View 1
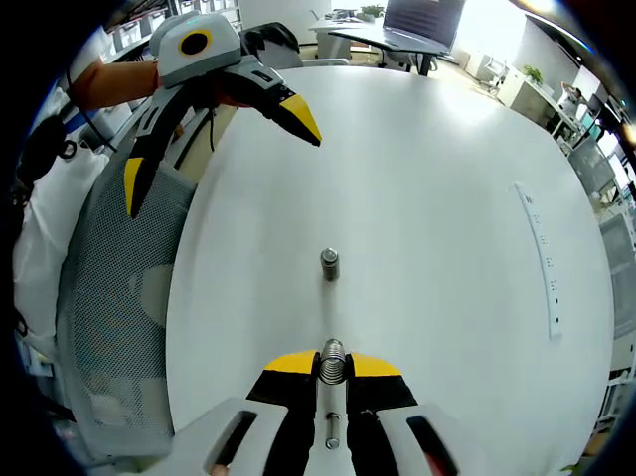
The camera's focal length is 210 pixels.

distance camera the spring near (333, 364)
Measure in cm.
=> 10.1
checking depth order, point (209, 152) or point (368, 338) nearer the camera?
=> point (368, 338)
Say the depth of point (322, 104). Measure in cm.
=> 34.4
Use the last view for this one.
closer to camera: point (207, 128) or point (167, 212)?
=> point (167, 212)
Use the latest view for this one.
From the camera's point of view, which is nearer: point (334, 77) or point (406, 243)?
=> point (406, 243)
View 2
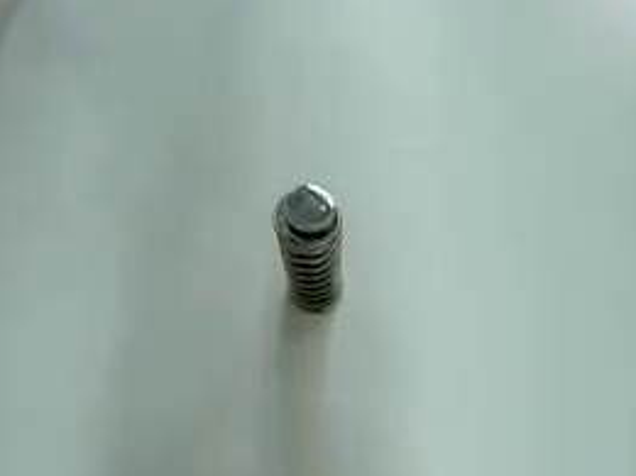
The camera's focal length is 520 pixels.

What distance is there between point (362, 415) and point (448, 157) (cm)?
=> 9.8
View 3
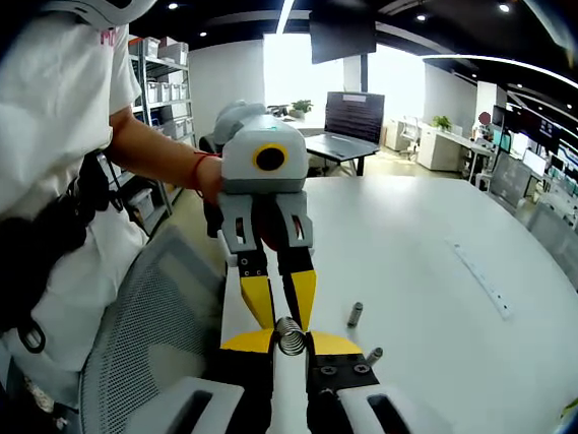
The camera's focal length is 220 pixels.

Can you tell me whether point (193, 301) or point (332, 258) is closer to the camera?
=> point (193, 301)
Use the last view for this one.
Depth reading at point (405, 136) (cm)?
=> 358.2
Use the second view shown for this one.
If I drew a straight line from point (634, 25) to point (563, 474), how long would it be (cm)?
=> 22.6
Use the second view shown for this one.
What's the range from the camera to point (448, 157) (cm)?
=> 18.7
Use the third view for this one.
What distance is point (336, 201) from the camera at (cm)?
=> 66.3
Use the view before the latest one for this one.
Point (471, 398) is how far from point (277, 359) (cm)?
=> 6.2
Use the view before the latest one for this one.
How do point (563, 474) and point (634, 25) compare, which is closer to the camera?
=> point (563, 474)
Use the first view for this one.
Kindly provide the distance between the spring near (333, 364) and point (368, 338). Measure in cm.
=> 10.7
